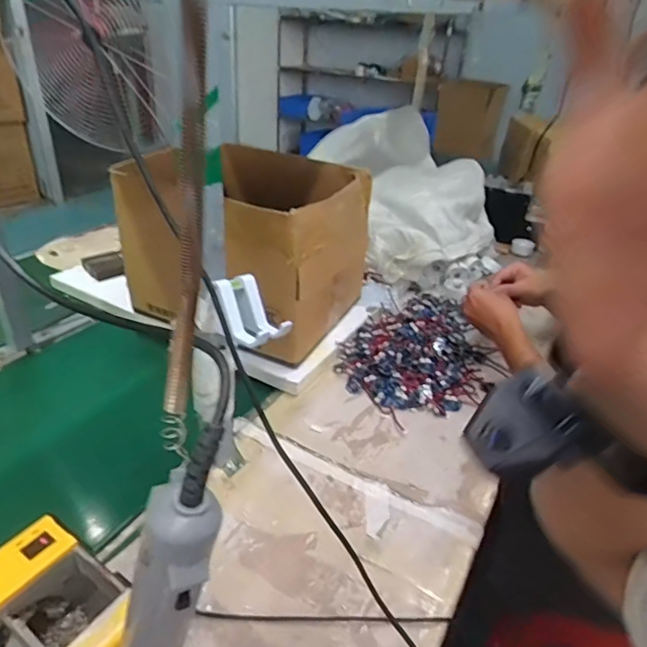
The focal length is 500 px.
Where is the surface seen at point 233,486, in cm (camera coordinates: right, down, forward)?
(-11.1, 20.1, 62.3)

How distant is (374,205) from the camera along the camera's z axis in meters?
1.121

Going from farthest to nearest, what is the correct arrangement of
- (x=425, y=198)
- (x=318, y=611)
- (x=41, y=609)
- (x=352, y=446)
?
(x=425, y=198) > (x=352, y=446) > (x=318, y=611) > (x=41, y=609)

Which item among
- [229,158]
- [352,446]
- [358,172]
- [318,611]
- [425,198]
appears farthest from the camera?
[425,198]

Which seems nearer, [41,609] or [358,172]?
[41,609]

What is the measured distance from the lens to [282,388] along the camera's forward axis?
0.769 m

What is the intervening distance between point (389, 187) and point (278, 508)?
80.9cm

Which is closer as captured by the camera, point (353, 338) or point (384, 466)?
point (384, 466)

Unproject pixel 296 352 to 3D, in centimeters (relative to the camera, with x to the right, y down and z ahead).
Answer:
(-4.0, 4.5, 76.7)

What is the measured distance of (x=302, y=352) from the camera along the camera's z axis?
77.6 cm

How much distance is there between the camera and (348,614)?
499 millimetres

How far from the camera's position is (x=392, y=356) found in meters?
0.800

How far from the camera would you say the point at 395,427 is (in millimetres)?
722

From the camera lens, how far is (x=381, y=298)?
0.963m

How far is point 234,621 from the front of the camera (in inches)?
19.09

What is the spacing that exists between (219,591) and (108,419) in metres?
0.295

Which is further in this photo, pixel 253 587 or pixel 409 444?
pixel 409 444

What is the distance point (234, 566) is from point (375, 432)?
271 millimetres

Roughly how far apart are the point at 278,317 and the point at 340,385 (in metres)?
0.151

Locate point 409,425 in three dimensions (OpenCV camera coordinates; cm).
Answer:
(12.5, 14.7, 72.6)

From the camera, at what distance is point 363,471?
65.9cm

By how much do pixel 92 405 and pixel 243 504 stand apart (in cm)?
26.4

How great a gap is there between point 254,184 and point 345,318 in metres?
0.308
